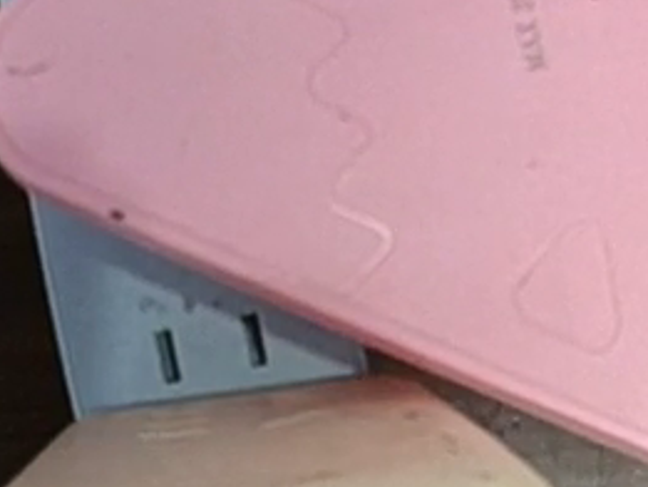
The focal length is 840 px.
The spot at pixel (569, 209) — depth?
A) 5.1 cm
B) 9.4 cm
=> B) 9.4 cm
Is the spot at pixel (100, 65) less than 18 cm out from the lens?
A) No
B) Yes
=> B) Yes
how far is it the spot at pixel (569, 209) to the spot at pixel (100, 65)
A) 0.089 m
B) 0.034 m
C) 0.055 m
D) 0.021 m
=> C) 0.055 m
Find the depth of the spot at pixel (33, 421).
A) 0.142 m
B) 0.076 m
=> A) 0.142 m
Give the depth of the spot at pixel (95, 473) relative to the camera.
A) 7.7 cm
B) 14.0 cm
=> A) 7.7 cm
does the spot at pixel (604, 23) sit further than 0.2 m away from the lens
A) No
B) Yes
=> A) No
